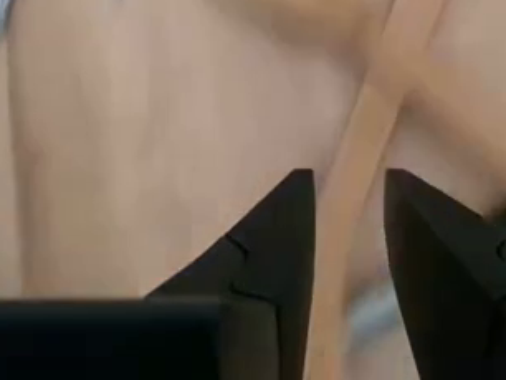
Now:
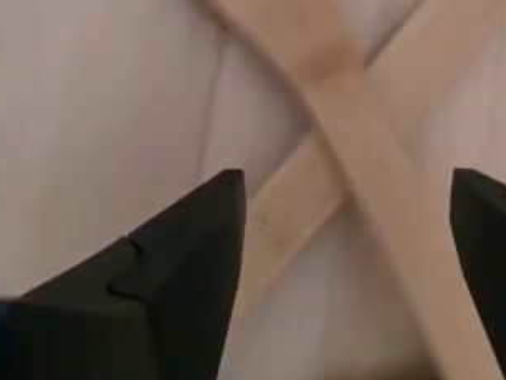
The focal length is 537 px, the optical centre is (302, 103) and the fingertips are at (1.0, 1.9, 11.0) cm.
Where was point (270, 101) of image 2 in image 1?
[339, 72]
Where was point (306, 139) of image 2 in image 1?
[366, 81]
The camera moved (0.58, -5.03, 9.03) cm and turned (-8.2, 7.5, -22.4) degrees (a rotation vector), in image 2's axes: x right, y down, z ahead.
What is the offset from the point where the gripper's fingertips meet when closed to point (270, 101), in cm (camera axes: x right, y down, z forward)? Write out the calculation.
Match in image 1: (339, 72)
Lens distortion: small
Corrected for the turn = (339, 72) rotated by (8.2, -7.5, 22.4) degrees = (295, -1)
Shift in y = -1 - 101 = -102 px
Pixels from centre = -1 - 103 = -104 px
Depth = (focal length * move down - pixels from centre * move ahead) / shift = (537 * (-5.03) - (-104) * 9.03) / (-102) = (-2701.11 - (-939.12)) / (-102) = -1761.99 / (-102) = 17.3 cm
Right of the camera = (x - centre x) * depth / focal length = (270 - 302) * 17.3 / 537 = -1.0 cm
Down from the camera = (y - centre y) * depth / focal length = (101 - 103) * 17.3 / 537 = -0.1 cm
Offset = (right, down, depth) - fingertips = (-1.0, -0.1, 17.3) - (1.0, 1.9, 11.0) = (-2.0, -2.0, 6.3) cm
Between the fingers? no
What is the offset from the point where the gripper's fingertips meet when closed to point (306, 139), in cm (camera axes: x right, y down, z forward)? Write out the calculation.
Match in image 1: (366, 81)
Lens distortion: small
Corrected for the turn = (366, 81) rotated by (8.2, -7.5, 22.4) degrees = (316, 18)
Shift in y = 18 - 139 = -121 px
Pixels from centre = 18 - 103 = -85 px
Depth = (focal length * move down - pixels from centre * move ahead) / shift = (537 * (-5.03) - (-85) * 9.03) / (-121) = (-2701.11 - (-767.55)) / (-121) = -1933.56 / (-121) = 16.0 cm
Right of the camera = (x - centre x) * depth / focal length = (306 - 302) * 16.0 / 537 = 0.1 cm
Down from the camera = (y - centre y) * depth / focal length = (139 - 103) * 16.0 / 537 = 1.1 cm
Offset = (right, down, depth) - fingertips = (0.1, 1.1, 16.0) - (1.0, 1.9, 11.0) = (-0.9, -0.8, 5.0) cm
Between the fingers? no
